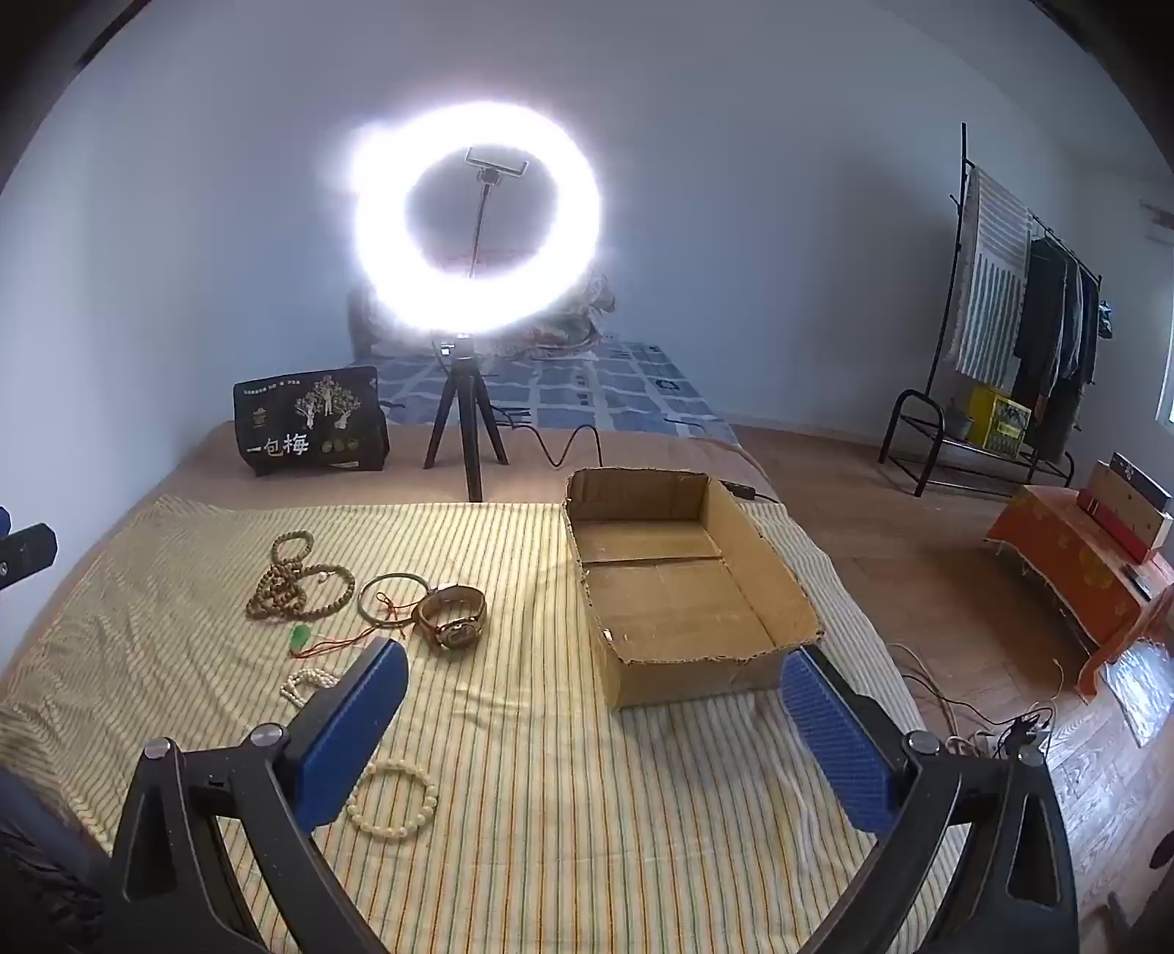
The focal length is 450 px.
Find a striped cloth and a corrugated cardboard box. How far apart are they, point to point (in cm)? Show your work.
Striped cloth: at (687, 826), depth: about 22.8 cm
Corrugated cardboard box: at (698, 607), depth: about 40.3 cm
Gap in the image plane: about 11.5 cm
Depth gap = 40.3 - 22.8 = 17.5 cm
Straight-line distance = sqrt(gap in the image plane^2 + depth gap^2) = sqrt(11.5^2 + 17.5^2) = 20.9 cm
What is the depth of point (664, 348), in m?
1.77
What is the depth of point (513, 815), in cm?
22.9
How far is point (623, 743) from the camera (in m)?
0.28
